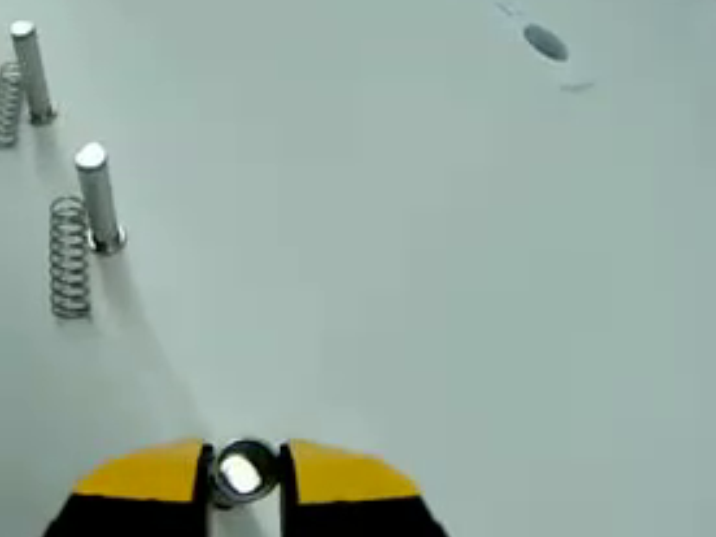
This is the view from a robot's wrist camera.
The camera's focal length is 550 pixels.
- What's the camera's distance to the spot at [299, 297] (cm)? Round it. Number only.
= 23
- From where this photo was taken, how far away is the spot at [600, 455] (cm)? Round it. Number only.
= 23
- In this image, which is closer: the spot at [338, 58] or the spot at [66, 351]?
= spot at [66, 351]
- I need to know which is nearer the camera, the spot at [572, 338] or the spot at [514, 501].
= spot at [514, 501]
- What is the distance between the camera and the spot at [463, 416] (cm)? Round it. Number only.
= 22
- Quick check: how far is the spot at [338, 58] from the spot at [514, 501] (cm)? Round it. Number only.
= 26
